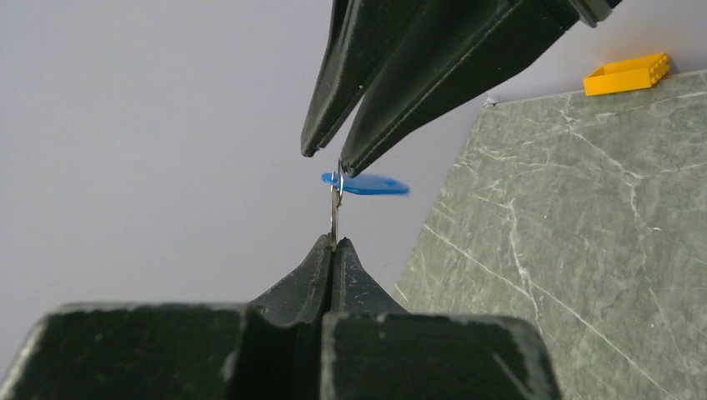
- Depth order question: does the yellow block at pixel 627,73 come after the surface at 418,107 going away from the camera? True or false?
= True
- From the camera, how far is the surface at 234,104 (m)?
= 0.607
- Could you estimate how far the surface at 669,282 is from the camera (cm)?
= 43.6
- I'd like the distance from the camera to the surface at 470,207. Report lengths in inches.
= 29.4
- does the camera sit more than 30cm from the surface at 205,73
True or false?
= True
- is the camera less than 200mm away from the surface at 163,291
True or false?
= False
